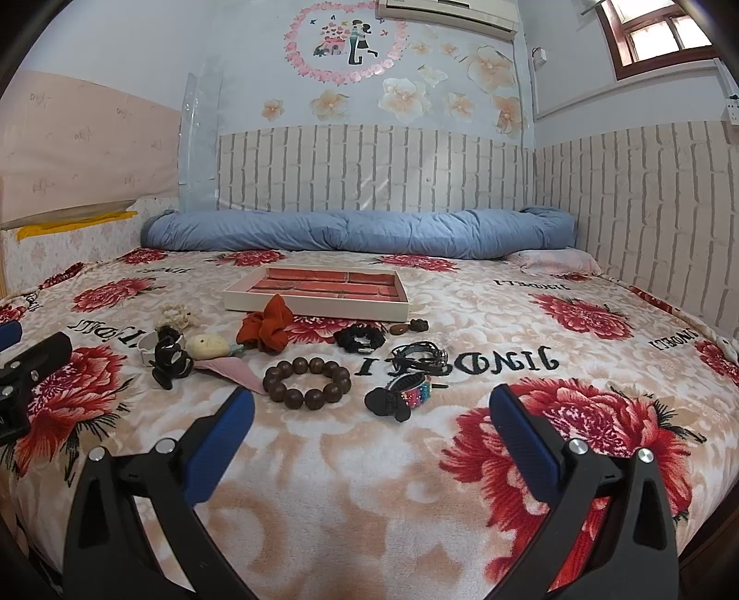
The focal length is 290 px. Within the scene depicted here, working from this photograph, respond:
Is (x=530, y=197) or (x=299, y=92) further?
(x=530, y=197)

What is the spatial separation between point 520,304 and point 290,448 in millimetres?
561

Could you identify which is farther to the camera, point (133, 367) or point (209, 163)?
point (209, 163)

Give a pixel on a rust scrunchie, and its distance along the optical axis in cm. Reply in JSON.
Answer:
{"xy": [267, 326], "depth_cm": 32.1}

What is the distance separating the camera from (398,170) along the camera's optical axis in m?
1.368

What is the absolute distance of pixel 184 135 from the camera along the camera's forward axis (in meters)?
1.174

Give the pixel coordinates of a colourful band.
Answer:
(411, 395)

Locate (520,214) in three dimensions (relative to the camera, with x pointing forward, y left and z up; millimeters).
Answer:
(1059, -641, 379)

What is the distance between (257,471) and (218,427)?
119mm

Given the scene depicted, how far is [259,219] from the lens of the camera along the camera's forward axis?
42.41 inches

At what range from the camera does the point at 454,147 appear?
1319mm

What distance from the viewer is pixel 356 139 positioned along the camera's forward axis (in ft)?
4.299

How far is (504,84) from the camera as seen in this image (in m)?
1.166

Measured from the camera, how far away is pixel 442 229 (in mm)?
1058

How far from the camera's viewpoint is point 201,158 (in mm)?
1285

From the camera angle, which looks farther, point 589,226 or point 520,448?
point 589,226

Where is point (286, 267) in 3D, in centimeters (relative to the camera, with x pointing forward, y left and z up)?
(67.8, 20.8, 8.9)

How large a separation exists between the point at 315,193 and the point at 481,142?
3.132 ft

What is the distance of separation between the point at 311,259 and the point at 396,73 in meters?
1.187

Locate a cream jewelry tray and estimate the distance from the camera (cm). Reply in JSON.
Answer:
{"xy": [314, 308], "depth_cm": 46.5}

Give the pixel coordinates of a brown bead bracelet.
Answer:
(307,383)
